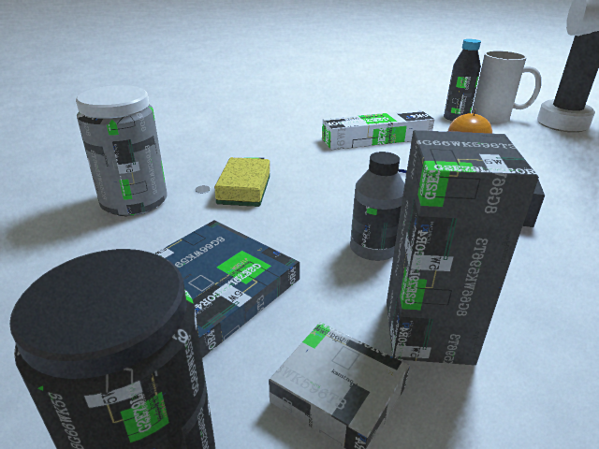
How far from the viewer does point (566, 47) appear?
1.437 m

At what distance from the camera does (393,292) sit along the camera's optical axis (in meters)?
0.395

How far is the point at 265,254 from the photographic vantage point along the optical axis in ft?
1.510

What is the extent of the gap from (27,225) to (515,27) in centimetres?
180.3

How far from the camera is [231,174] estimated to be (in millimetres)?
603

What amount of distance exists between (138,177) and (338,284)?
268mm

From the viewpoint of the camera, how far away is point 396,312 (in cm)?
37.4

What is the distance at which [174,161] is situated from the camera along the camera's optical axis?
69.7 centimetres

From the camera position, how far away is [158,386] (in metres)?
0.211

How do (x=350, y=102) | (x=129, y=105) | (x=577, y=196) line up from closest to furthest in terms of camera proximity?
(x=129, y=105)
(x=577, y=196)
(x=350, y=102)

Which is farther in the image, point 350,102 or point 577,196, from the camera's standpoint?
point 350,102

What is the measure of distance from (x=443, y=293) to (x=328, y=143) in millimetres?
451

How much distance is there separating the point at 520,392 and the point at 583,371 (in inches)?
2.48

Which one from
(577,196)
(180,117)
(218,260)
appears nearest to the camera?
(218,260)

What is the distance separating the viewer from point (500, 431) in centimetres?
32.6

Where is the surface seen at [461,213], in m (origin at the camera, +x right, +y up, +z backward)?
(0.107, 0.007, -0.299)

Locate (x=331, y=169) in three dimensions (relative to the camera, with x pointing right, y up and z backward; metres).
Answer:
(0.048, 0.082, -0.680)

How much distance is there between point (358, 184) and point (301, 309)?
0.140 meters

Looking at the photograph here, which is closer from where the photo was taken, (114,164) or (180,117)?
(114,164)

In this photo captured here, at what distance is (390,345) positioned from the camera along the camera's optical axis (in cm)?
39.3

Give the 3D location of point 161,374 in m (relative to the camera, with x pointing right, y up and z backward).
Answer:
(-0.064, -0.069, -0.210)

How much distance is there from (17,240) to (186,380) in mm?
394
